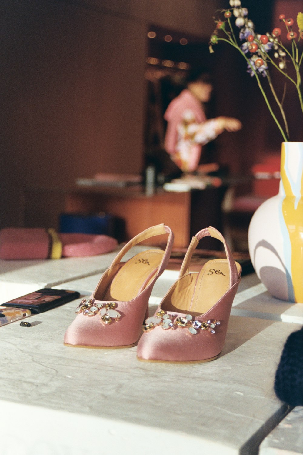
Find the real distance, not the image one, between the pair of pink heels at 176,311 and the dried flower stem at 259,84. Use a full sentence. -> The pair of pink heels at 176,311 and the dried flower stem at 259,84 are 322 millimeters apart.
How far is the dried flower stem at 259,84 from me, looking through this camera? Use a full sentence. -> The dried flower stem at 259,84 has a depth from the camera of 1048 millimeters.
Compute the depth of the pair of pink heels in camera coordinates. Use a full sentence. -> Along the camera's viewing axis, the pair of pink heels is 938 millimeters out.
What is the depth value of point 65,299? Use a full sentence. -> As far as I can tell, point 65,299 is 1077 millimeters from the camera.
